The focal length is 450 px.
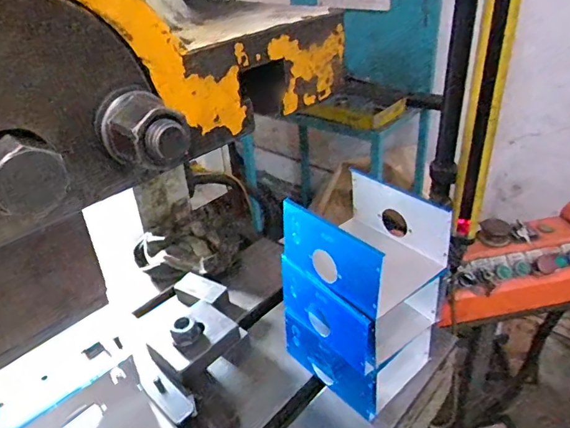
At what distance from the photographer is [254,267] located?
31.34 inches

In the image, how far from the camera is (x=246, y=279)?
77.7 centimetres

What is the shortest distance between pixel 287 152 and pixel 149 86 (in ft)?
7.599

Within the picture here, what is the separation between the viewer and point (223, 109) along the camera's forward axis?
10.50 inches

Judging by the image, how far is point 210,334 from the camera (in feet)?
2.015

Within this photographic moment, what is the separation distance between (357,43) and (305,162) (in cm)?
84.5

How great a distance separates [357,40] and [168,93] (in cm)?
166.1

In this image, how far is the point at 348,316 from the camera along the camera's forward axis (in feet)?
1.636

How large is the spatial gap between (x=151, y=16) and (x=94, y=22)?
2.9 centimetres

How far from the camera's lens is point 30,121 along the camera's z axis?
0.624 feet

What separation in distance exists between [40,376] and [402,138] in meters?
1.497

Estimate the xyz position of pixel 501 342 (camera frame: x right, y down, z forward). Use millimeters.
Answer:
(749, 443, 1597)

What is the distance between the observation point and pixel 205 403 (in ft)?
1.813

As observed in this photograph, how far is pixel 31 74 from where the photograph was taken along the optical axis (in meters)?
0.186

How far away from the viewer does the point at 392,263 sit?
607 millimetres

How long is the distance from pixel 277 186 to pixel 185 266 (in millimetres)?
1902

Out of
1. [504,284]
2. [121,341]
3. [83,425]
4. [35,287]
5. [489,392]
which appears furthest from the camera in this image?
[489,392]

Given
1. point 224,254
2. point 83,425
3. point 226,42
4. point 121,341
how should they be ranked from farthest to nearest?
point 224,254 → point 121,341 → point 83,425 → point 226,42

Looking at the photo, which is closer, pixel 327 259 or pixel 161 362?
pixel 327 259

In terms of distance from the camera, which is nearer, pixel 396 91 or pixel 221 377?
pixel 221 377

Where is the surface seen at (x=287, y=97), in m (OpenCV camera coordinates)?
(0.002, -0.080, 0.304)

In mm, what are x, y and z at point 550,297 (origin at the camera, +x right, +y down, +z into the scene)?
(556, 174, 962)

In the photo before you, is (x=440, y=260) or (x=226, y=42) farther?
(x=440, y=260)
